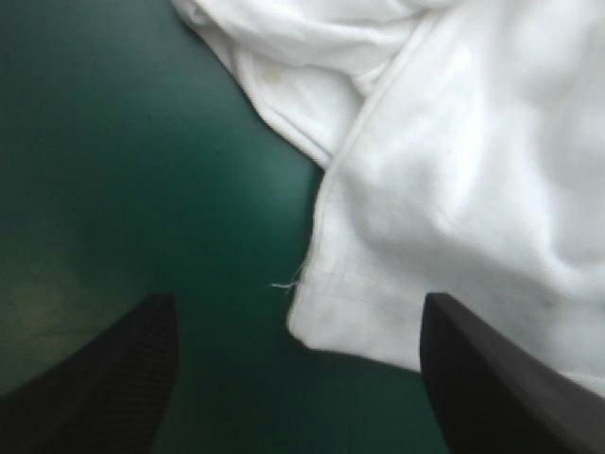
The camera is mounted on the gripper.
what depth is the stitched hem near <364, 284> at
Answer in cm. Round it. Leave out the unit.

15

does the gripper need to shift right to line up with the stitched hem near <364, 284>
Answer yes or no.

yes

